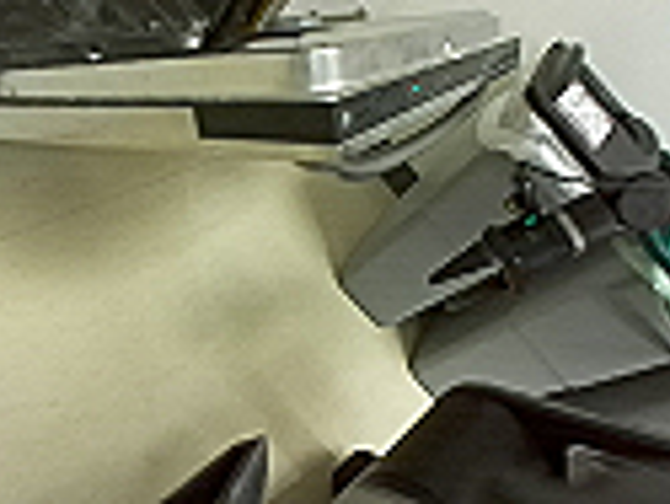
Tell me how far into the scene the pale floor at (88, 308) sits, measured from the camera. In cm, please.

89.3 cm.

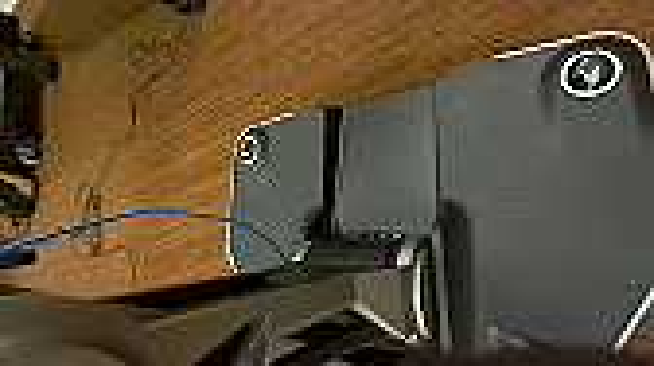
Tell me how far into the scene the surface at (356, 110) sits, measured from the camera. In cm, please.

63.9 cm.

